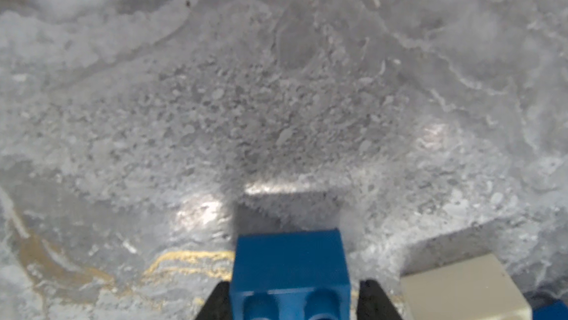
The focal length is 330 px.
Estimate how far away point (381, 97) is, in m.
0.088
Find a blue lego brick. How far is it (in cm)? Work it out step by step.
Position in the image: (290, 288)
Opposite edges: (232, 311), (350, 303)
Apparent span = √((350 − 232)² + (311 − 303)²) = 118 px
Real span ≈ 3.0 cm
Depth = focal length × real span / apparent span = 330 × 3.0 / 118 = 8.4 cm
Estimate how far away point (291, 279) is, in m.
0.087
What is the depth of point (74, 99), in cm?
8.4
